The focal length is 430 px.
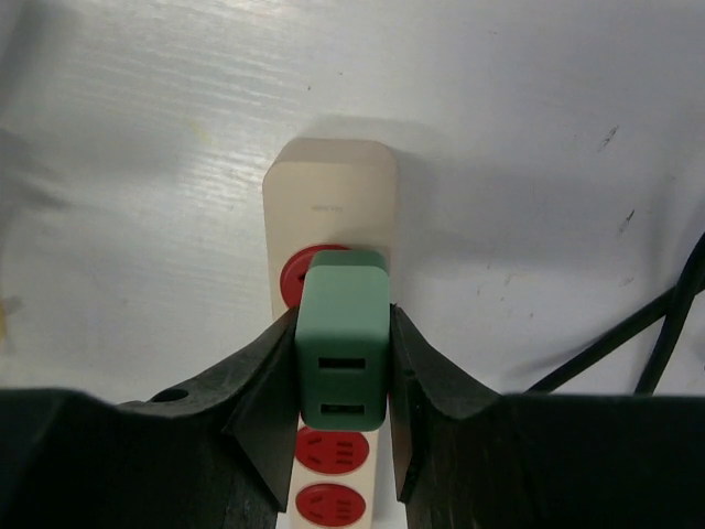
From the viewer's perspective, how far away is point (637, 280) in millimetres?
186

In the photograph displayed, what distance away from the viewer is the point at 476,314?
0.199 metres

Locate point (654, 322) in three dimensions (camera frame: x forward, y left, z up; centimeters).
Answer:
(19.5, -13.3, -2.7)

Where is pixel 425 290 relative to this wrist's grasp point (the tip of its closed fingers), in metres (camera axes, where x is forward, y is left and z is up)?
(0.046, -0.034, 0.006)

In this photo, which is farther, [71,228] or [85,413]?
[71,228]

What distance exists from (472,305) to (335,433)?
0.086 m

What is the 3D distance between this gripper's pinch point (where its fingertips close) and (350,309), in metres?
0.026

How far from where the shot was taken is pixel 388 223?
0.492 ft

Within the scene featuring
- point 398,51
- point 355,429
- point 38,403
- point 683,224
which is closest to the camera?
point 38,403

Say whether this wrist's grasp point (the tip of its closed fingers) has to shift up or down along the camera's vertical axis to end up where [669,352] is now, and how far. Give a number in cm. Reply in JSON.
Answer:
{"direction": "down", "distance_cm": 2.2}

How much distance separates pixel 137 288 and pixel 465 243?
153mm

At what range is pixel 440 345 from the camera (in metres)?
0.209

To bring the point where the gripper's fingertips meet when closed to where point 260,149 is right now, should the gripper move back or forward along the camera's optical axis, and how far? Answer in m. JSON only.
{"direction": "forward", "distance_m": 0.020}

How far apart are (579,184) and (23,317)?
267 mm

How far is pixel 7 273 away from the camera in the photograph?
0.204m

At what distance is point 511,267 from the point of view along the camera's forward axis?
7.36 inches

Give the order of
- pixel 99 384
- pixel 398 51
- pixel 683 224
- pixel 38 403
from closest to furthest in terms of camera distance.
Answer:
pixel 38 403 → pixel 398 51 → pixel 683 224 → pixel 99 384

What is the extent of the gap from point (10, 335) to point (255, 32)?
0.660 feet

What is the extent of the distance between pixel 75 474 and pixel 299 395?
8.2 centimetres

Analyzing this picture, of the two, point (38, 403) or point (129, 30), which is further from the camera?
point (129, 30)

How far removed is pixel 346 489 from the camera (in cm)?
21.9

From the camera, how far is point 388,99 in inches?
6.20

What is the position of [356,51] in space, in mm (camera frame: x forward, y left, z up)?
(150, 2, 74)

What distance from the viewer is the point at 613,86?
0.494ft

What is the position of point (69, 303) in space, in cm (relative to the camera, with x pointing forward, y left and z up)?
(21.1, 14.3, -2.0)

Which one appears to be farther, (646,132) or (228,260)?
(228,260)
